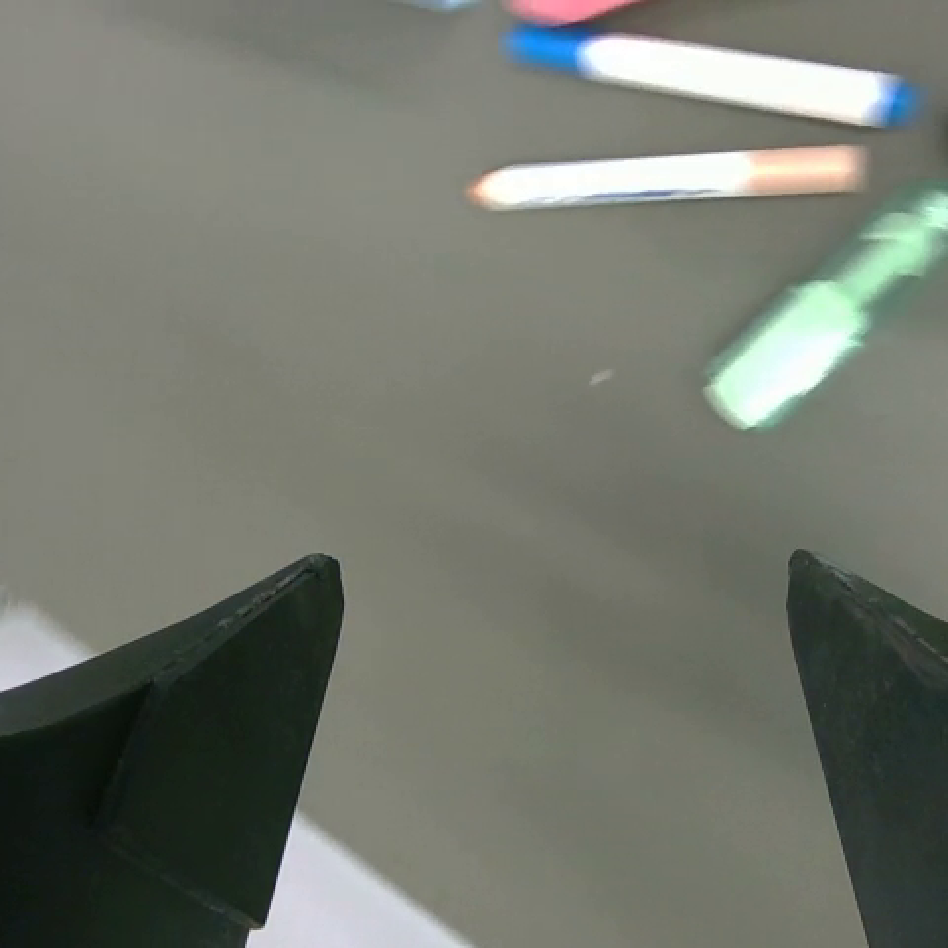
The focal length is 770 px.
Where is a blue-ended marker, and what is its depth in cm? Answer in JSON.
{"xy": [814, 89], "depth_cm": 20.7}
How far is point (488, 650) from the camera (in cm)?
33.6
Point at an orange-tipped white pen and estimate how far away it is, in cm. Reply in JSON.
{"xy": [832, 168], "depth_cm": 21.1}
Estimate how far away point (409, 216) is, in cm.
29.1
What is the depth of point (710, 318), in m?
0.25
